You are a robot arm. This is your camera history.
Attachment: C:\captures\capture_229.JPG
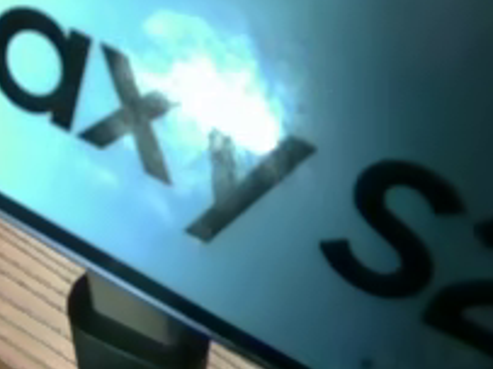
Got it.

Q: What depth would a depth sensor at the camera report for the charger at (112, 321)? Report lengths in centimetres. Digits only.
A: 8.0
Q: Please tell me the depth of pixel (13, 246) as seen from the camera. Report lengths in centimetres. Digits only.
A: 29.4
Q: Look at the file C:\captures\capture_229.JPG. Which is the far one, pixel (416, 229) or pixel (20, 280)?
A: pixel (20, 280)
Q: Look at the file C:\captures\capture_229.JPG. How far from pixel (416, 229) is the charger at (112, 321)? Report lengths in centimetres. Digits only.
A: 4.4
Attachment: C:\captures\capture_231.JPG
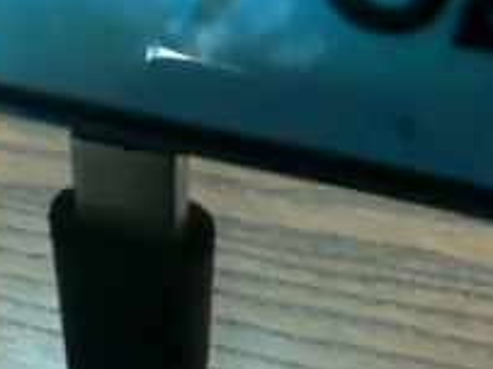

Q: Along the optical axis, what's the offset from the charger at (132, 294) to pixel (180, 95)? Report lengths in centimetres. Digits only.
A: -2.2
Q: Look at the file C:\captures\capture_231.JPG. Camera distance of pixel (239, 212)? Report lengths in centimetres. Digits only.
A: 23.1
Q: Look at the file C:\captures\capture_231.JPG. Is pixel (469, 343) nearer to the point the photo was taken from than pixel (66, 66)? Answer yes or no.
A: No.
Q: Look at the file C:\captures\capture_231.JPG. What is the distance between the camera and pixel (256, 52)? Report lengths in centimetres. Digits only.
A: 4.6
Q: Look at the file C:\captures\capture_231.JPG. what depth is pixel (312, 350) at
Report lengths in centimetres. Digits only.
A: 24.0
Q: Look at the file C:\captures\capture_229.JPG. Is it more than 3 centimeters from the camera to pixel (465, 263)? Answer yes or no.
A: Yes.
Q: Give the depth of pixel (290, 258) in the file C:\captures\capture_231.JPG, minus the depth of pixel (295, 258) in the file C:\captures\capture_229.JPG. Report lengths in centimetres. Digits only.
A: 18.6
